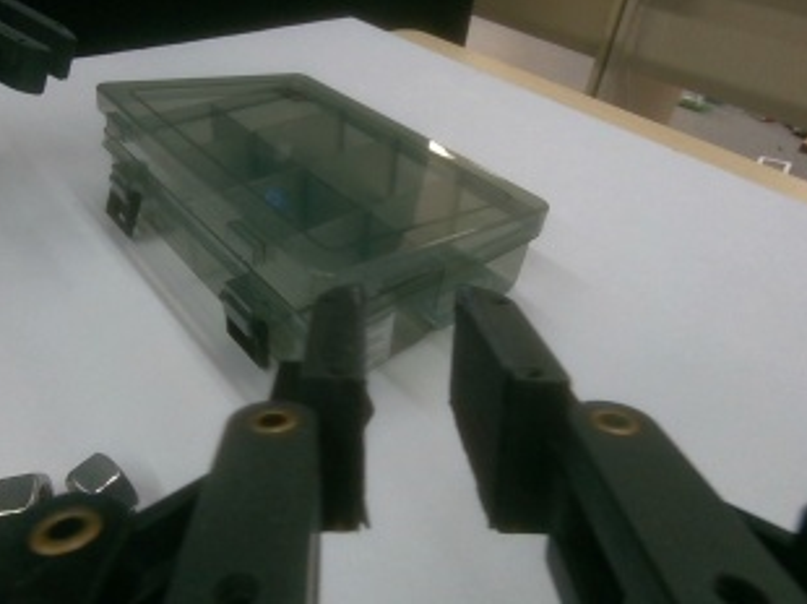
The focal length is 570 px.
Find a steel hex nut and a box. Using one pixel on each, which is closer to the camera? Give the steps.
Steel hex nut: pixel (97, 477), depth ≈ 16.7 cm
Box: pixel (295, 193), depth ≈ 28.3 cm
Depths: 16.7 < 28.3
Answer: steel hex nut
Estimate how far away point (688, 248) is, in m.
0.32
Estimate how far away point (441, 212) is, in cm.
28.3
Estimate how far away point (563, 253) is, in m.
0.31
